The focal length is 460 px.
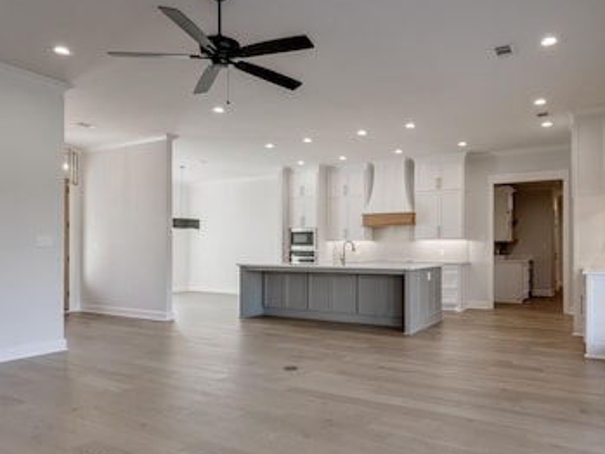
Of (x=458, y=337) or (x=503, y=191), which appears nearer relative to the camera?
(x=458, y=337)

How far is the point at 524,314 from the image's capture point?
7312 millimetres

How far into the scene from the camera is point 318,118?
20.9 ft

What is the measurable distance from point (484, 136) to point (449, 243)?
2285 millimetres

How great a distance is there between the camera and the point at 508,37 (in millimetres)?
3791

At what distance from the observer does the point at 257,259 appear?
36.5 ft

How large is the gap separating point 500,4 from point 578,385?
2965mm

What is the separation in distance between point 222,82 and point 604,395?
15.1ft

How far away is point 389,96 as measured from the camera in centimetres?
536

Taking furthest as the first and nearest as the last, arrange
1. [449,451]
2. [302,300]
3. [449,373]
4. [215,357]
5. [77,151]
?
[77,151], [302,300], [215,357], [449,373], [449,451]

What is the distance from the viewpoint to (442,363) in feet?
13.8

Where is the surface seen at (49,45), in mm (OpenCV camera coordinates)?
(-2217, -1592, 4303)

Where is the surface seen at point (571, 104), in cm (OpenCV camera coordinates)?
(332, -149, 546)

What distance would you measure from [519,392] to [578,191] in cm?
353

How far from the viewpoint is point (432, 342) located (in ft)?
17.0

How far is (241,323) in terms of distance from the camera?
6809mm

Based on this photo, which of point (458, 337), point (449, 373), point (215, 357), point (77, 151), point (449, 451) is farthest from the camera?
point (77, 151)

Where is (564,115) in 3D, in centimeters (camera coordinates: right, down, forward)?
(350, -148, 591)

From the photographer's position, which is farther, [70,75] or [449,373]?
[70,75]

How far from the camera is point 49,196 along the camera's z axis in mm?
5111

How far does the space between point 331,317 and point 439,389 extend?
134 inches

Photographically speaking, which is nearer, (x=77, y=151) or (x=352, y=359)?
(x=352, y=359)

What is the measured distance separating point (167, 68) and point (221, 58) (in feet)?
5.06
